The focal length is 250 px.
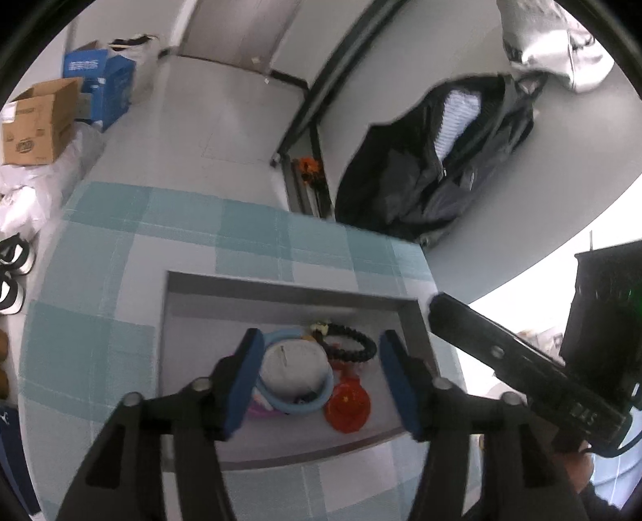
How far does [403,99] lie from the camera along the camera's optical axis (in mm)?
676

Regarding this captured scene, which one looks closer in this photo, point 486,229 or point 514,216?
point 514,216

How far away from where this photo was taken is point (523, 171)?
0.310 m

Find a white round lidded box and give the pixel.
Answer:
(293,361)

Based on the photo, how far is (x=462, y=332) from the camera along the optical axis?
0.118 metres

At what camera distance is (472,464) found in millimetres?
180

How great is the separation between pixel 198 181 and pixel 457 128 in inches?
30.61

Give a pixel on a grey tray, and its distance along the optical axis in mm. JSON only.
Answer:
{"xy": [287, 288], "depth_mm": 143}

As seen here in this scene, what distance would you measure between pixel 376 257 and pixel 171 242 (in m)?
0.219

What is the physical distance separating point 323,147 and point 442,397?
1.239 m

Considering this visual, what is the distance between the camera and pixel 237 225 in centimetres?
22.0

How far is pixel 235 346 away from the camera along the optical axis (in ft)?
0.515

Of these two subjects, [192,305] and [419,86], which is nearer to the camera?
[192,305]

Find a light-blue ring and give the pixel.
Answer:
(316, 406)

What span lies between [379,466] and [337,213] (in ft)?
1.602

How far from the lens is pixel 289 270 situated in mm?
223

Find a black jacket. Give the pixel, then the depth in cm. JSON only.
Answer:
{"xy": [442, 168], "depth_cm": 34.0}

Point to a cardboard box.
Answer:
(38, 127)

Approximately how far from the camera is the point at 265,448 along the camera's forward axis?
0.414 feet

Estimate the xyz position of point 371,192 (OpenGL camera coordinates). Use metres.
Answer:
(0.088, 0.119, -0.427)

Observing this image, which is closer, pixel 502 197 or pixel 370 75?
pixel 502 197

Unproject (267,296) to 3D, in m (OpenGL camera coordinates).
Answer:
(-0.032, -0.021, -0.149)

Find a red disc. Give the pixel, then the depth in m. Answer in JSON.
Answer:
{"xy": [346, 406], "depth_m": 0.165}
